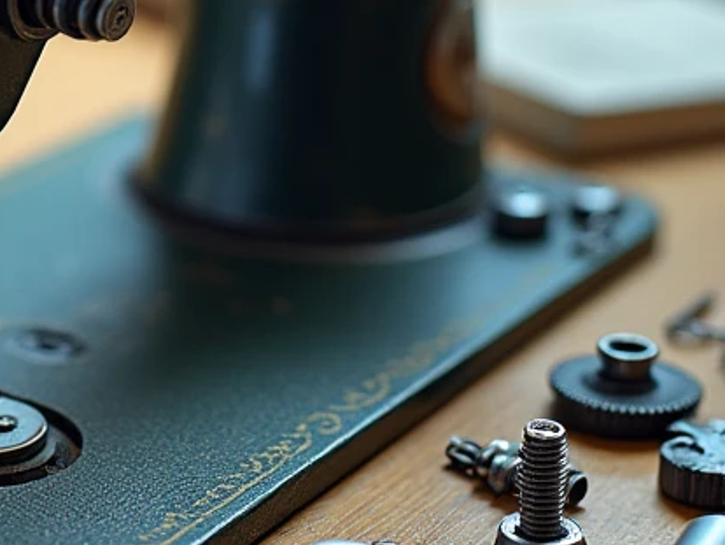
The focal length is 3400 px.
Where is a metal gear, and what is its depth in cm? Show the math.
Location: (624, 389)
Opposite edges: (550, 386), (703, 393)
Apparent size = sqrt((703 - 550)^2 + (393 - 386)^2) = 153 px
Actual size: about 3.6 cm
Distance = focal length * actual size / apparent size = 3400 * 3.6 / 153 = 80.0 cm
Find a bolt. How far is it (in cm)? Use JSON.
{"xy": [541, 521], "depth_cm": 72.7}
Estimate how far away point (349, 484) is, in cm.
77.3
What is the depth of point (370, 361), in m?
0.816
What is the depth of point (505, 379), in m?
0.834
